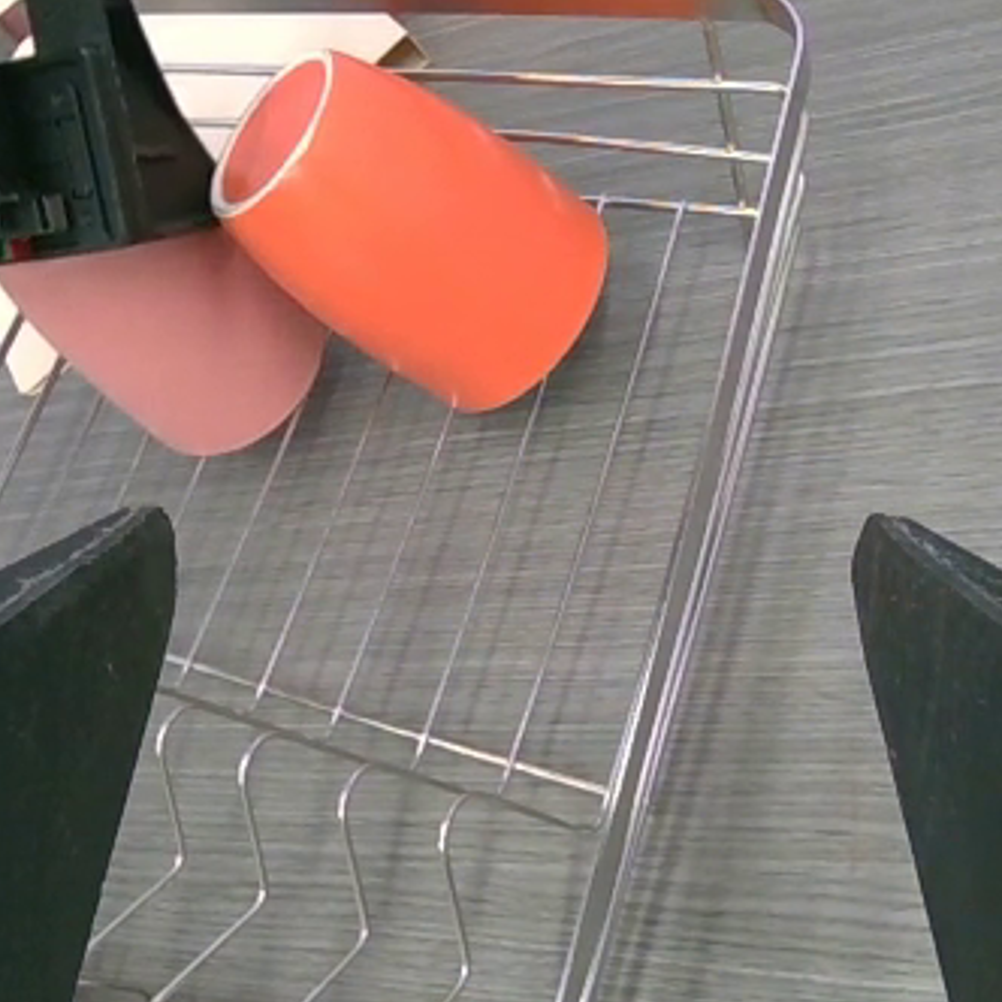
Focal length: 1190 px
<question>Would the gripper, opening to 9 centimeters, be wide enough for the smooth orange cup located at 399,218? Answer in JSON.</question>
<answer>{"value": true}</answer>
<question>What should the robot do to move the dish rack located at 436,647 to where the smooth orange cup located at 399,218 is? Give the distances along the camera's left/right, up/down and forward/back. Answer in centimetres. Positive means right and up and forward. Answer in JSON.</question>
<answer>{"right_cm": -0.5, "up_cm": 13.1, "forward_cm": -6.1}</answer>
